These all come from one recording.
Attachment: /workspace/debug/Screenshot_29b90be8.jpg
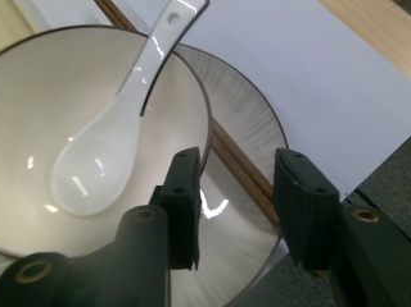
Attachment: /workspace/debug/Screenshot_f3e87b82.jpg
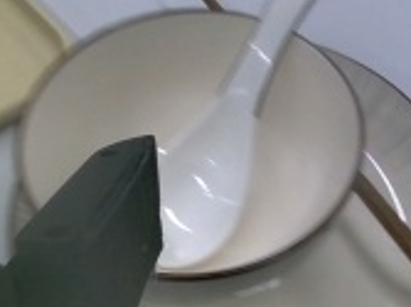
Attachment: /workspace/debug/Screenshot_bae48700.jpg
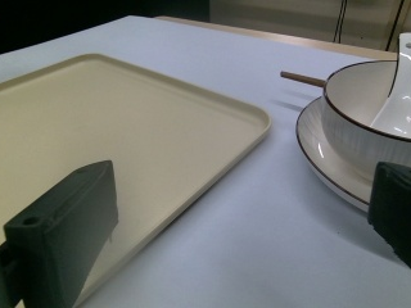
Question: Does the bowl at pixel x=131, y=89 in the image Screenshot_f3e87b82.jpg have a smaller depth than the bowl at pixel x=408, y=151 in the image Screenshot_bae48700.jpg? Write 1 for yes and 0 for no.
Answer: 0

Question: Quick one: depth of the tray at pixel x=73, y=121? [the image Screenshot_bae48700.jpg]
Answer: about 336 millimetres

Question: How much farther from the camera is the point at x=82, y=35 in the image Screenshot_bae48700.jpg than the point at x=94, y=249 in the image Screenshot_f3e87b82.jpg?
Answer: 565 millimetres

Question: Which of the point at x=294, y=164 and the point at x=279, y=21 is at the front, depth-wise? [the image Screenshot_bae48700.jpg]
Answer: the point at x=294, y=164

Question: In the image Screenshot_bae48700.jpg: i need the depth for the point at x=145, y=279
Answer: about 177 millimetres

